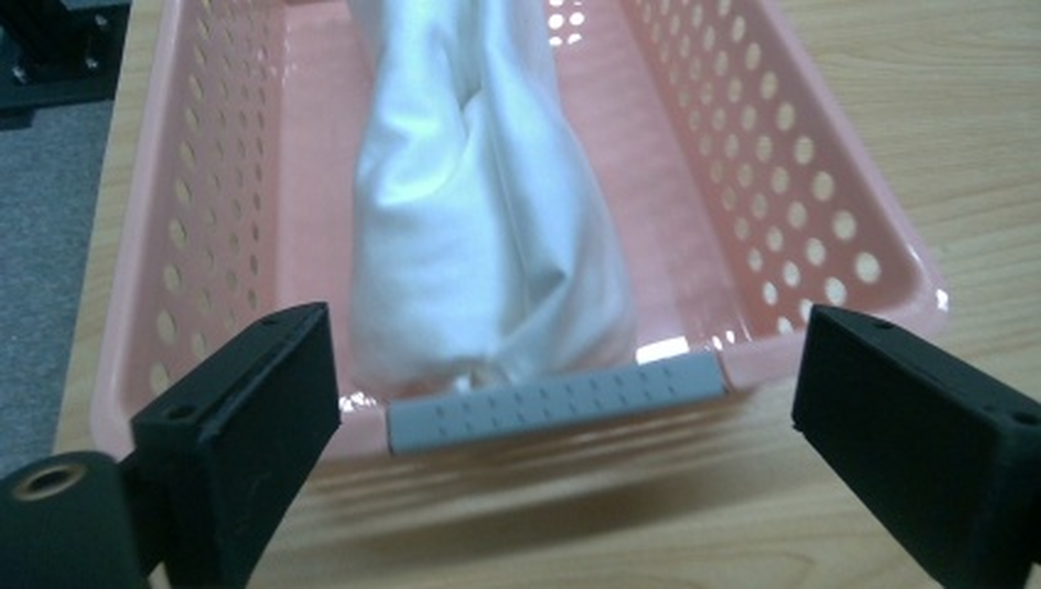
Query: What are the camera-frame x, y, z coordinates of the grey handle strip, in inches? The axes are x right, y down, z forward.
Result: (-0.6, 1.1, 4.7)
